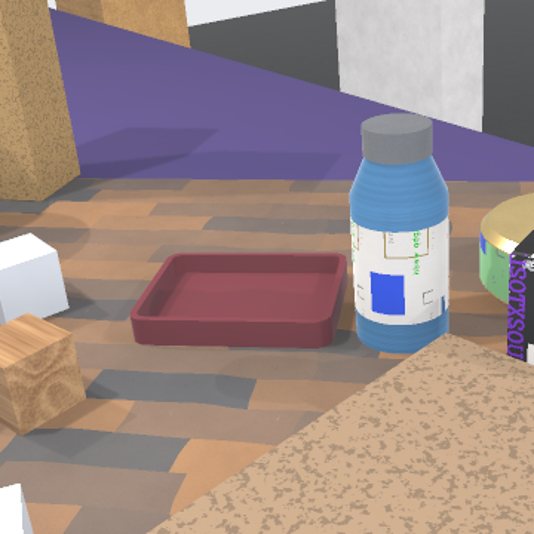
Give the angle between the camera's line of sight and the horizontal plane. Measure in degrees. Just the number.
26
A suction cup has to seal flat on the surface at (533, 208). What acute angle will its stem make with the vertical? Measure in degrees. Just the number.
0
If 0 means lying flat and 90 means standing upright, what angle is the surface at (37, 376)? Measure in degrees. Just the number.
90
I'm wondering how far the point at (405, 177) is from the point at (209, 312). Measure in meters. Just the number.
0.130
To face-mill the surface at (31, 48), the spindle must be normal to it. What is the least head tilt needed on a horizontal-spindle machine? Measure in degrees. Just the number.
0
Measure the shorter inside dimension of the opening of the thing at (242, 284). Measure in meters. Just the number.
0.068
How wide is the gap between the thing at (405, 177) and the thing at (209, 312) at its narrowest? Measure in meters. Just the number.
0.010
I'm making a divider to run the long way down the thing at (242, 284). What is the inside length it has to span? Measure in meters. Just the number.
0.091
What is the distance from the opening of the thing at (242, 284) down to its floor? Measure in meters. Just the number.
0.010
